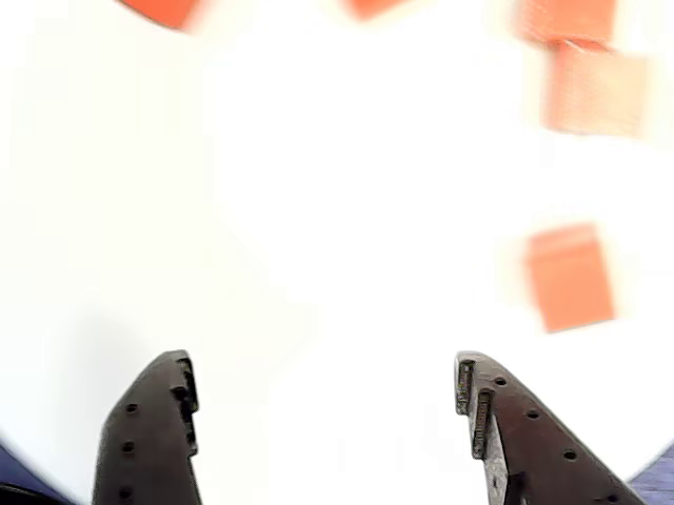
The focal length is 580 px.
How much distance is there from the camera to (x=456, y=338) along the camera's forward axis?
0.170 metres

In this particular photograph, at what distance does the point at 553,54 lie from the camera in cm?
15.3

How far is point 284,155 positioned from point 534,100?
7.3 centimetres

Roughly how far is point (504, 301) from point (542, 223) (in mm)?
26

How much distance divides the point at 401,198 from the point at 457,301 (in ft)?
0.112

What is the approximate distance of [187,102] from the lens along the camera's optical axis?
6.30 inches

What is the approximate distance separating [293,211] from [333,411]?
0.210ft

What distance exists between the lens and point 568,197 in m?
0.160

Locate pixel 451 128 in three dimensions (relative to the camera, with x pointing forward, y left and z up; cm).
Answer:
(15.9, -2.0, 3.4)

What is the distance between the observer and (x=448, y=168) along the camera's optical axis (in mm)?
161

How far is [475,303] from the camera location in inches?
6.60

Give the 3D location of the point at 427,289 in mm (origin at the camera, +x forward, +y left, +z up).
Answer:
(168, -14, -12)

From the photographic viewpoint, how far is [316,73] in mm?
157

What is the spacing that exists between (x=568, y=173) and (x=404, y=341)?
6.9 centimetres

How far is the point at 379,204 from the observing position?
0.164m

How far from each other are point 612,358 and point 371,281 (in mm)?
81

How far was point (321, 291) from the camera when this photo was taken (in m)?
0.170

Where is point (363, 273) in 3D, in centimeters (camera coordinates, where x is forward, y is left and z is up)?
(16.8, 0.4, -0.7)
